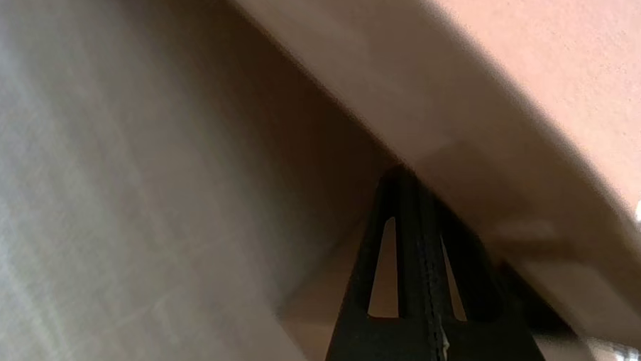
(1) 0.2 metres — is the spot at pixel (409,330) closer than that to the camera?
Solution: yes
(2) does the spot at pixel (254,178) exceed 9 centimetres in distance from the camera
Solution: yes
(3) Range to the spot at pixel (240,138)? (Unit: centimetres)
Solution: 21.2 centimetres
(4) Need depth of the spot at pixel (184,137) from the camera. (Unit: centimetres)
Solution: 19.8 centimetres
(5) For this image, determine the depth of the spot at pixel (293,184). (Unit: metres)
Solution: 0.224 metres
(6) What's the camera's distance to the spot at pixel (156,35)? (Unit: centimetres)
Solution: 19.7 centimetres
